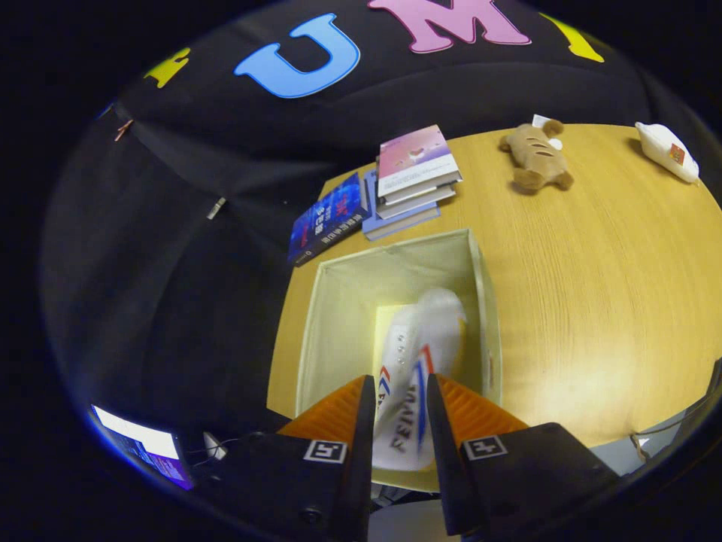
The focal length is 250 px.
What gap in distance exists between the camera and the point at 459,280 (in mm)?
294

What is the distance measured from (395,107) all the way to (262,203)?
0.66 m

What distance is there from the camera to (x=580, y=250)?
0.874ft

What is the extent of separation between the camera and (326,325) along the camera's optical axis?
10.79 inches

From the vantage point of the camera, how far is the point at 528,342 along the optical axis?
262mm

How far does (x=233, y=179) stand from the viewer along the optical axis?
31.90 inches

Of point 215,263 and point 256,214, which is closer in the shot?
point 215,263

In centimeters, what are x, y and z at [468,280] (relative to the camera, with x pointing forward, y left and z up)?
(28.8, -13.4, -1.3)

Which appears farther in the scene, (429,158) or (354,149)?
(354,149)

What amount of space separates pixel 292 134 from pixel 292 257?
467 mm

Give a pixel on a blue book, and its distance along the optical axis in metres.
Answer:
(326,217), 0.576 metres

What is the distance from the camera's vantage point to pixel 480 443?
0.06 m

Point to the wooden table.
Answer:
(605, 286)

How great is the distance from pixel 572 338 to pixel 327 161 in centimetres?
86.2

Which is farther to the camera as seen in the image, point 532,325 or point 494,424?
point 532,325

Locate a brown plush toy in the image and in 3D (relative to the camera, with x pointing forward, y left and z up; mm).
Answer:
(536, 154), at (323, -312, 258)

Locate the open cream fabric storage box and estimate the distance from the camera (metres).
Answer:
[334, 300], 0.298 metres

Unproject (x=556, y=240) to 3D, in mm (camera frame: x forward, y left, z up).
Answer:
(299, -304, 61)

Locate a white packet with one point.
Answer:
(668,151)

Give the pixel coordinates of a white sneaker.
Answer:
(416, 361)

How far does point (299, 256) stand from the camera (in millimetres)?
607

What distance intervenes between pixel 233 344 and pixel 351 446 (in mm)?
887

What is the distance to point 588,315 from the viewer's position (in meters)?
0.22
